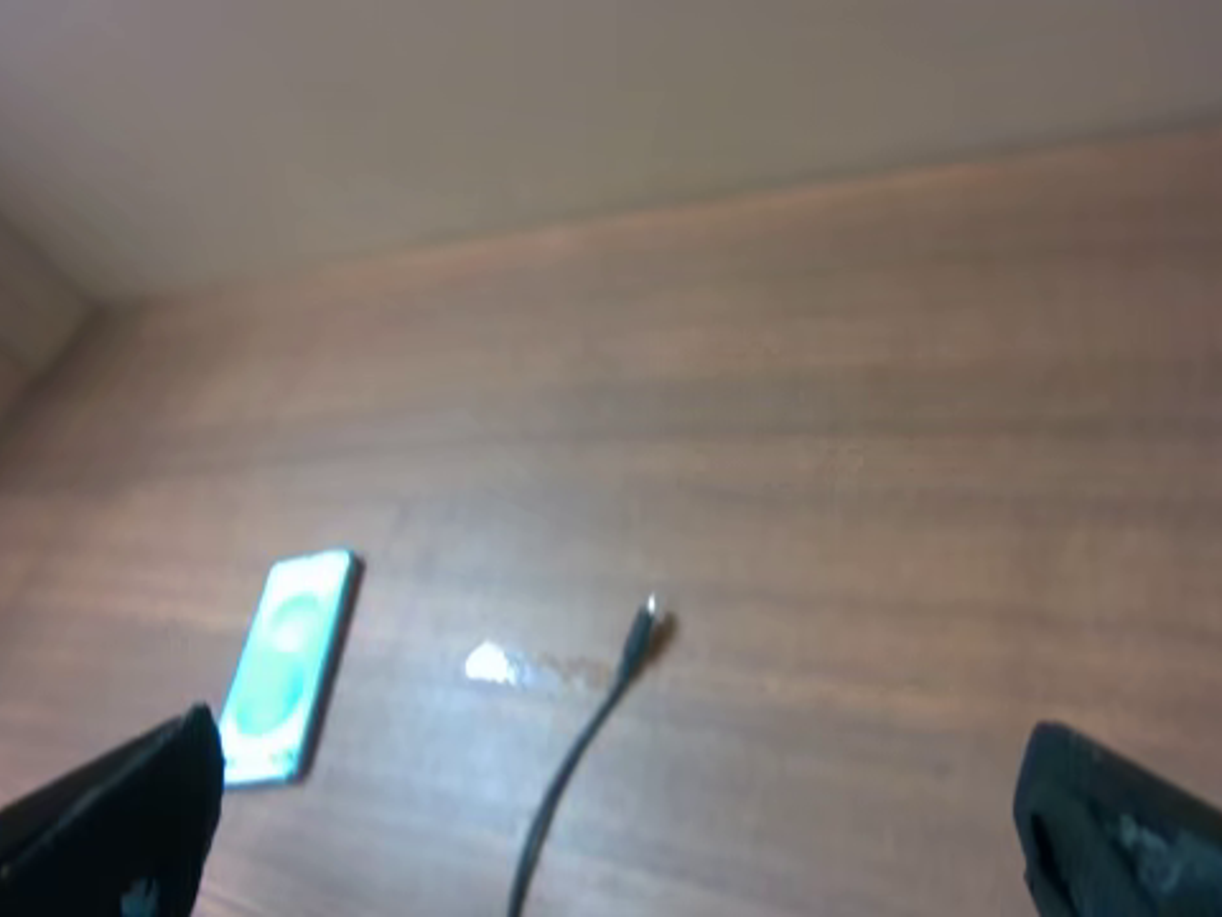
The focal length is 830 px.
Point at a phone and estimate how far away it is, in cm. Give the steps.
Position in the image: (268, 724)
Edge pixels: (253, 782), (317, 554)
Size in pixels = √((317 − 253)² + (782 − 554)²) = 237 px
True size ≈ 14.2 cm
Depth = focal length × true size / size in pixels = 830 × 14.2 / 237 = 49.7 cm
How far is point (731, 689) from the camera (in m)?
0.383
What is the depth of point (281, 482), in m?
0.616
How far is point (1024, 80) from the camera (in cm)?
50.0
